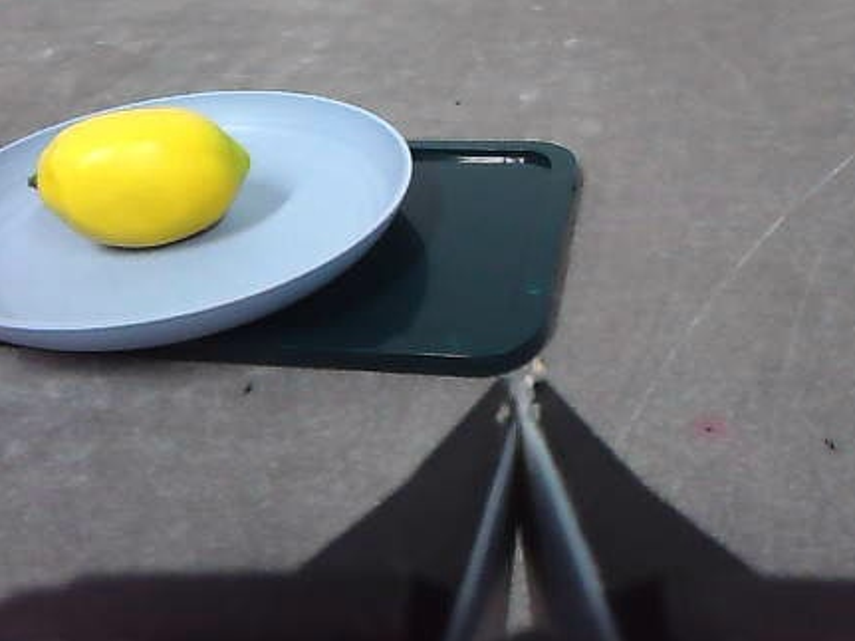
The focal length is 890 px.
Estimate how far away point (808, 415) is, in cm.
29.3
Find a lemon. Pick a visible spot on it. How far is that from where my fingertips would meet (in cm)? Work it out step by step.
Where the fingertips would meet: at (526, 444), depth ≈ 12.3 cm
Lemon: at (139, 177), depth ≈ 34.5 cm
Forward = object depth − fingertip depth = 34.5 − 12.3 = 22.2 cm
Right of the fingertips ≈ -14.7 cm
Down from the fingertips ≈ -5.0 cm
Total distance = √(forward² + right² + down²) = √(22.2² + (-14.7)² + (-5.0)²) = 27.1 cm
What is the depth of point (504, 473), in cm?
10.3
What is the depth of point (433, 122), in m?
0.49
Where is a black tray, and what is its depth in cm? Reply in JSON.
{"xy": [453, 296], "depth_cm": 34.6}
